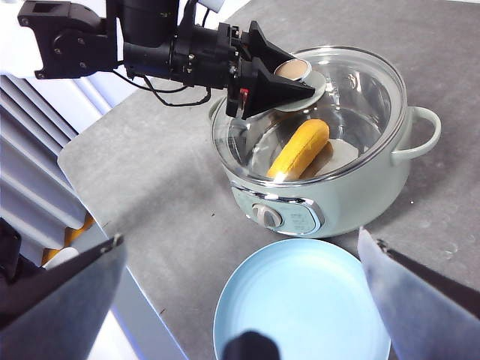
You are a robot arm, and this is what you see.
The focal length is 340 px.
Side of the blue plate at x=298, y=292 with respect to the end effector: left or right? I'd say right.
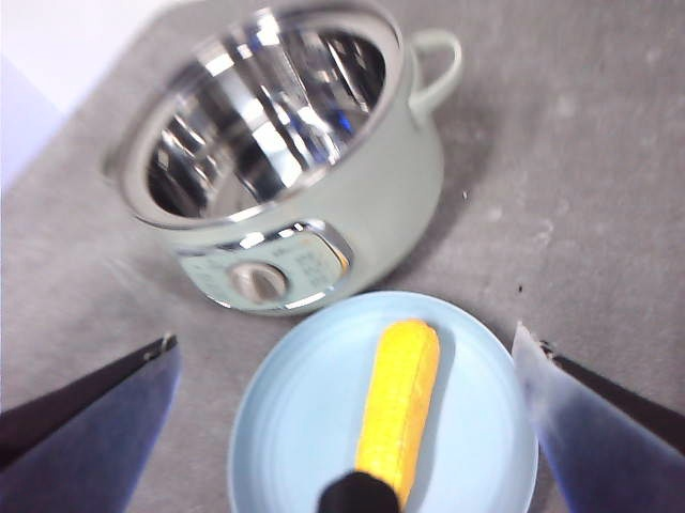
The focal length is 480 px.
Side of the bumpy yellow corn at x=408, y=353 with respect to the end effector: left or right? I'd say right.
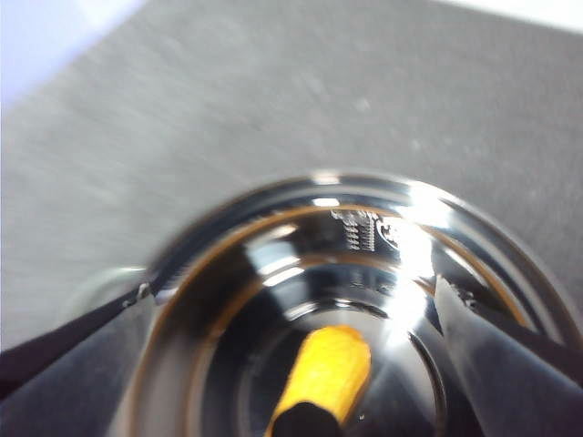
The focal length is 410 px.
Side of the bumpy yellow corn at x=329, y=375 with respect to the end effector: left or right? I'd say right.
